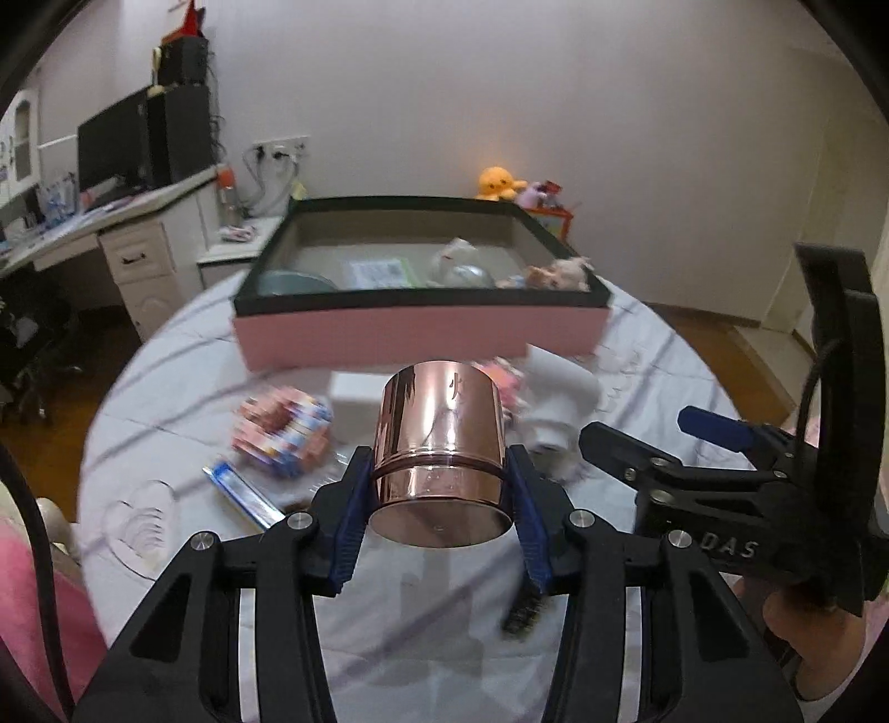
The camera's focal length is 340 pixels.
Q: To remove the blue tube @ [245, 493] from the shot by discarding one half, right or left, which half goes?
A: left
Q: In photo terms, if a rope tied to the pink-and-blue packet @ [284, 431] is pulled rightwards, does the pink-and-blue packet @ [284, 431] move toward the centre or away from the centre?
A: toward the centre
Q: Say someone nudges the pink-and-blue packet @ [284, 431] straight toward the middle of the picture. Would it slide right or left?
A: right
